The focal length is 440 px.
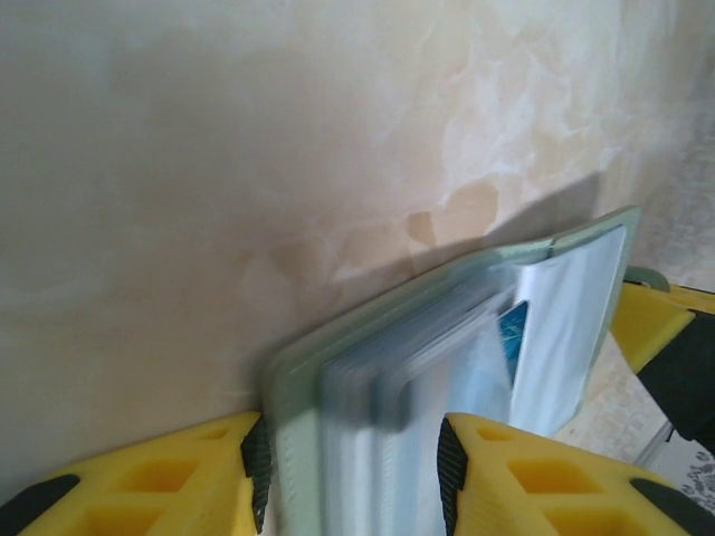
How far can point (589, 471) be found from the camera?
0.213 feet

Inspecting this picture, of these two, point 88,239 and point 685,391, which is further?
point 685,391

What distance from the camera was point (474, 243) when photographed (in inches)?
4.97

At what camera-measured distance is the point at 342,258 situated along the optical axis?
0.093m

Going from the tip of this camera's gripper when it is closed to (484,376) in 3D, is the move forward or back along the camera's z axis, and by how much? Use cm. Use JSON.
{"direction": "forward", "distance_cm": 2.7}

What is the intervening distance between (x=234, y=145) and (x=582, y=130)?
13.1 cm

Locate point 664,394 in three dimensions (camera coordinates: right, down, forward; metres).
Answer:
(0.136, 0.053, 0.188)

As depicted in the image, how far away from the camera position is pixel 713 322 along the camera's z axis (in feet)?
0.564

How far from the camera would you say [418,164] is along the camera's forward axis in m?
0.100

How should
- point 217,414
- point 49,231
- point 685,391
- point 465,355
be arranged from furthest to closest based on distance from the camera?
point 685,391 > point 465,355 > point 217,414 > point 49,231

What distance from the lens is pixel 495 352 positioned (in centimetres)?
12.2

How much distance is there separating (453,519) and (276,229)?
0.064 m

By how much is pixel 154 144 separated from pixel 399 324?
2.51 inches

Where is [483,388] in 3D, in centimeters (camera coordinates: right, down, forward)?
(3.7, 3.2, 12.2)

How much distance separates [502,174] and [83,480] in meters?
0.118

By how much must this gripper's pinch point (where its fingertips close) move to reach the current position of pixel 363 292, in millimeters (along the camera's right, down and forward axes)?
(2, -30, 7)

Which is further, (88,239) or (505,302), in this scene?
(505,302)

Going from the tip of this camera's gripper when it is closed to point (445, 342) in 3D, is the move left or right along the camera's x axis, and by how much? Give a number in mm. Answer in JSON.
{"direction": "right", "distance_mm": 21}

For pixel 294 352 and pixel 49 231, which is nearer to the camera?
pixel 49 231

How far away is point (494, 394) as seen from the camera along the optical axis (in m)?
0.128

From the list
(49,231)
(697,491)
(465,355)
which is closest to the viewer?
(49,231)

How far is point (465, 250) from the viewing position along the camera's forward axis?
12.4 cm

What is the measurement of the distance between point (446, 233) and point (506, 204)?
0.096ft

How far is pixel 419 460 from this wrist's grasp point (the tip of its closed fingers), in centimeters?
2.5

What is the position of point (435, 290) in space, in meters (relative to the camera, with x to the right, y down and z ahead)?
(0.021, 0.005, 0.111)

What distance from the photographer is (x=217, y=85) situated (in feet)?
0.215

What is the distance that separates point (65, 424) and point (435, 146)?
0.293ft
